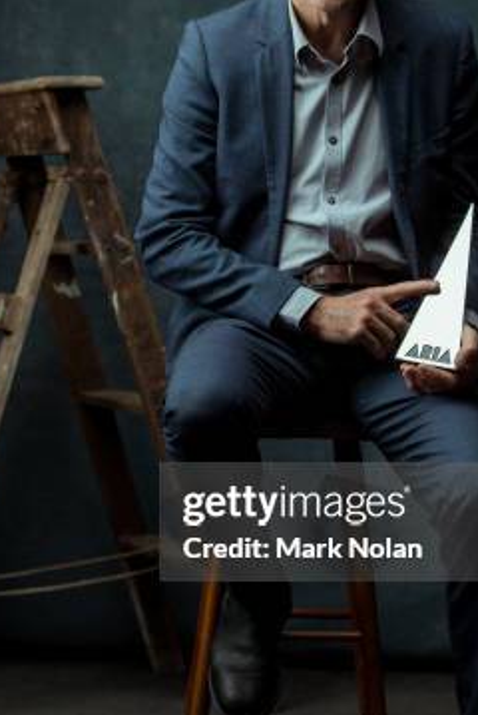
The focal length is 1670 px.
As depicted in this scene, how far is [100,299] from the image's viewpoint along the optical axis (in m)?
3.88

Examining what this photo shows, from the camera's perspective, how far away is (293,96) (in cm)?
288

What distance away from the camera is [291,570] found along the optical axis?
385cm

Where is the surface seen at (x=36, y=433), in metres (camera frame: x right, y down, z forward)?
(-0.47, 0.18, 3.93)

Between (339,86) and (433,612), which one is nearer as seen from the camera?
(339,86)

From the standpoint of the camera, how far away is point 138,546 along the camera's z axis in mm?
3685

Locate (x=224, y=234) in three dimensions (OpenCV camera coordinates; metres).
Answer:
(-0.03, -0.21, 2.89)

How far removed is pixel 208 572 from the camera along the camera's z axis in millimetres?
2732

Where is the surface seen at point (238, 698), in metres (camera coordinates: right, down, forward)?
(0.00, 0.56, 2.75)

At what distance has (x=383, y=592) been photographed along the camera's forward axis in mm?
3835

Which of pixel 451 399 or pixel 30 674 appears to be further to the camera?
pixel 30 674

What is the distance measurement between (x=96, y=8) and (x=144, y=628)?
1.41 m

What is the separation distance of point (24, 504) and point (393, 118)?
60.1 inches

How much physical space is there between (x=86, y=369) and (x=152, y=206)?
37.0 inches

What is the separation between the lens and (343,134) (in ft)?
9.43

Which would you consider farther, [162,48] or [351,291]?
[162,48]

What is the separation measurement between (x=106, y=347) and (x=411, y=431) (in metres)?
1.38

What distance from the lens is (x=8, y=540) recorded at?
3949 mm

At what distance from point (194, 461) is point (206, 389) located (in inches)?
5.0

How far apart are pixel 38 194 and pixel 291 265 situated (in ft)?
3.16

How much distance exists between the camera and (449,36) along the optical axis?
2.94 meters
